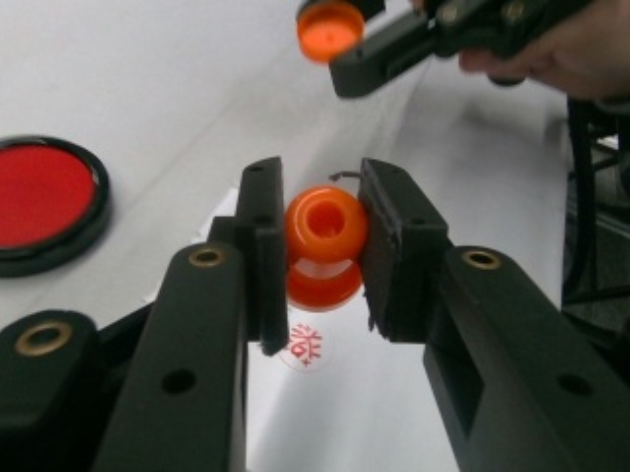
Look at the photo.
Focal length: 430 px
dist the point at (451, 176) to the stamp @ (323, 244), in inches? Return JSON.
Answer:
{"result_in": 6.9}
Where along the depth axis is the stamp @ (323, 244), counting from the camera, in inches? Return JSON.
Answer:
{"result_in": 3.8}
How far is it from the point at (132, 138) over to the point at (627, 227), in inches? Return JSON.
Answer:
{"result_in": 68.1}
Is it more than 23 inches from the camera to the point at (451, 176)? Return JSON.
Answer:
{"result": false}
How far does the camera sit from the point at (182, 50), in inches? Return JSON.
Answer:
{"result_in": 10.7}
